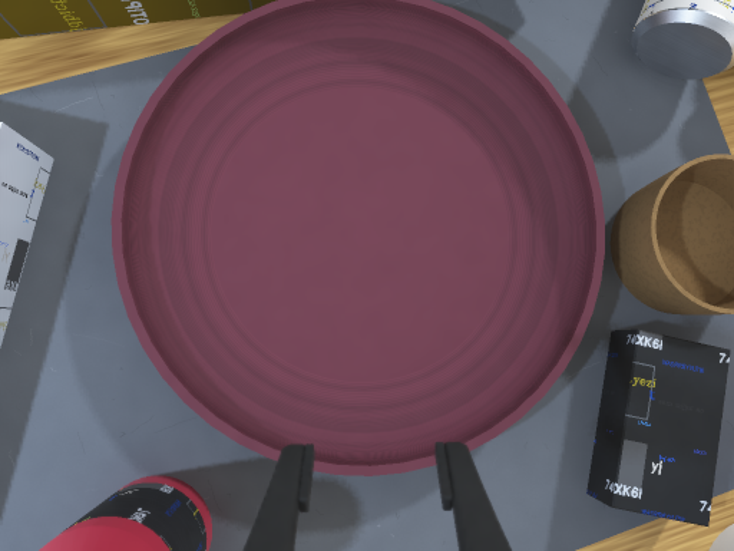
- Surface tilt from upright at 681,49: 0°
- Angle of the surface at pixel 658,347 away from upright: 90°
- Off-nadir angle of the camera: 8°
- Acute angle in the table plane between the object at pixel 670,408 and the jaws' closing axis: 77°
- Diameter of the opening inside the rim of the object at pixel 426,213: 22.3 centimeters
